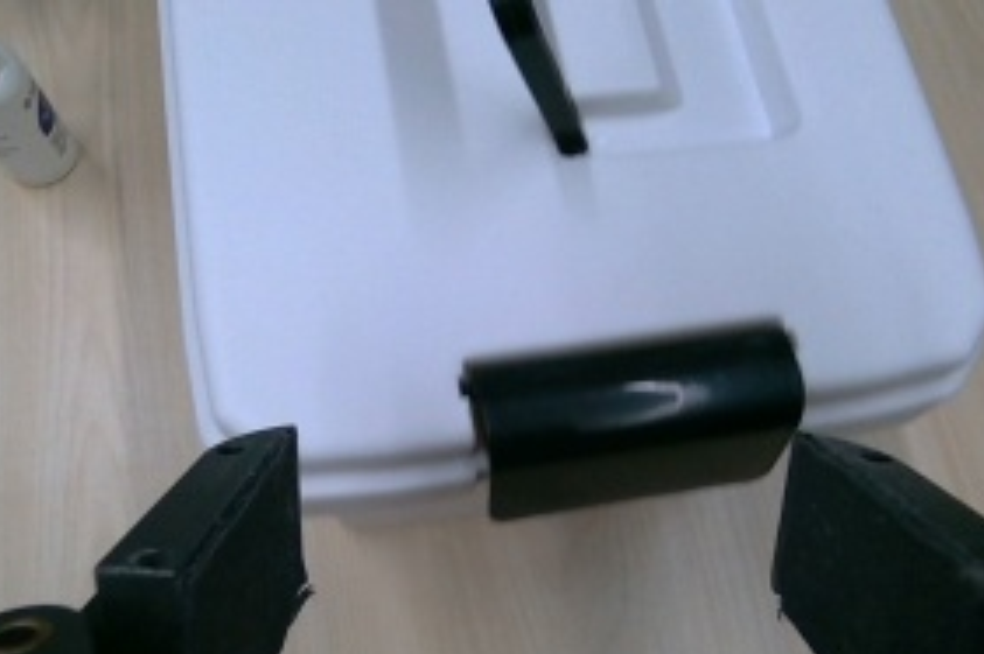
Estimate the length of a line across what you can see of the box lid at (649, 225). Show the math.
True size ≈ 17.8 cm
Endpoints: (180, 255), (963, 206)
Size in pixels = √((963 - 180)² + (255 - 206)²) = 785 px
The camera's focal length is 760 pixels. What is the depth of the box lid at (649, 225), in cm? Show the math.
Distance = focal length · true size / size in pixels = 760 · 17.8 / 785 = 17.2 cm
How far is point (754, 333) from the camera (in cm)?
16.2
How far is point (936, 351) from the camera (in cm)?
16.5
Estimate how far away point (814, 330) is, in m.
0.16
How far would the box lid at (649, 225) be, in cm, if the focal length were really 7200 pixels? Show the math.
Distance = focal length · true size / size in pixels = 7200 · 17.8 / 785 = 163.3 cm
